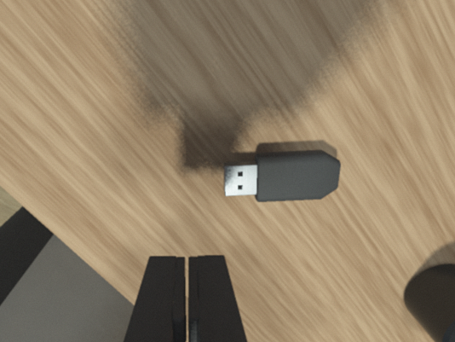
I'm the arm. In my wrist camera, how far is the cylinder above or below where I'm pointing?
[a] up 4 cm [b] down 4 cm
[b] down 4 cm
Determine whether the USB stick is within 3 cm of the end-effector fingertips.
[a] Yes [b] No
[b] No
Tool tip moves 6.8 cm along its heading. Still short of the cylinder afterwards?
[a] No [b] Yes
[a] No
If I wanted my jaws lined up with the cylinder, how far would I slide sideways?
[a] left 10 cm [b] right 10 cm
[b] right 10 cm
